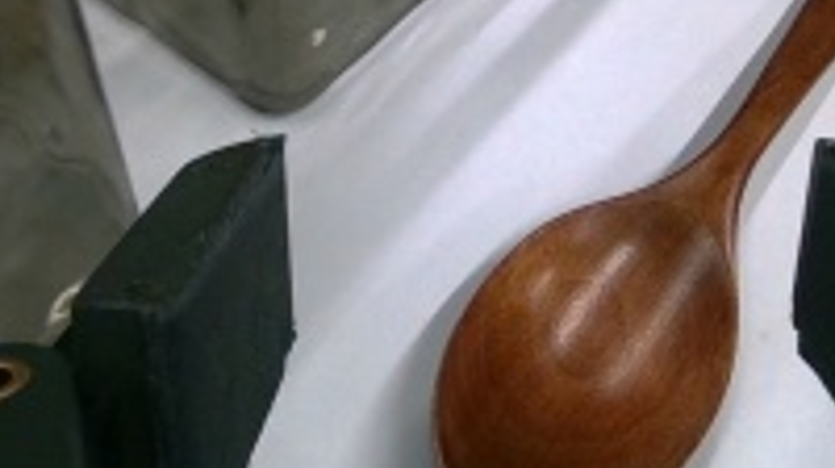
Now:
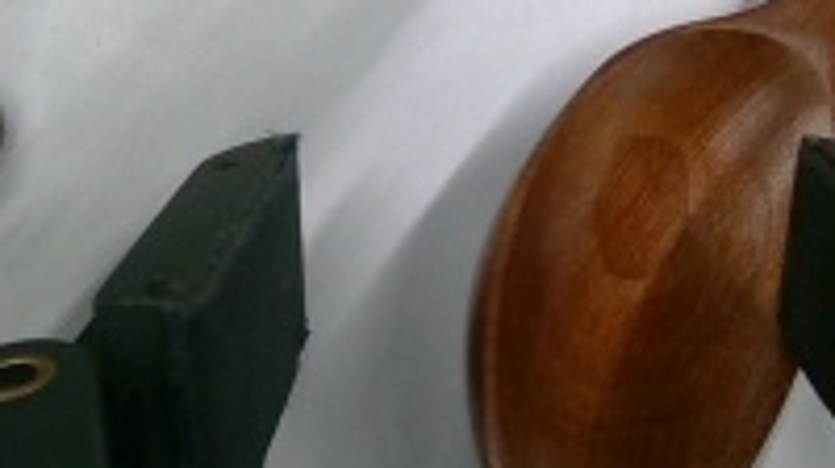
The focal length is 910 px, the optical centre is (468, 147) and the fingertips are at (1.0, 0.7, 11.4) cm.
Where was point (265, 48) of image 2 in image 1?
[334, 195]
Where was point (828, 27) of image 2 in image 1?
[705, 192]
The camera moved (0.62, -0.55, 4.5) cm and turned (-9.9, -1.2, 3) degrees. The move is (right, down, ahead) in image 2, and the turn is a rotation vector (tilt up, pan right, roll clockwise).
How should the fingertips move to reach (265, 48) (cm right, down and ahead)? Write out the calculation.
In image 1: (334, 195)
Lens distortion: small
Without the rotation = (334, 195) rotated by (9.9, 1.2, -3) degrees = (351, 44)
Parallax in x = 351 − 265 = 86 px
Pixels from centre = 351 − 468 = -117 px
Depth = (focal length × move right − pixels from centre × move ahead) ÷ parallax = (910 × 0.62 − (-117) × 4.5) ÷ 86 = (564.2 − (-526.5)) ÷ 86 = 1090.7 ÷ 86 = 12.7 cm
Right of the camera = (x − centre x) × depth ÷ focal length = (265 − 468) × 12.7 ÷ 910 = -2.8 cm
Down from the camera = (y − centre y) × depth ÷ focal length = (48 − 147) × 12.7 ÷ 910 = -1.4 cm
Offset = (right, down, depth) − fingertips = (-2.8, -1.4, 12.7) − (1.0, 0.7, 11.4) = (-3.8, -2.1, 1.3) cm
Between the fingers? no
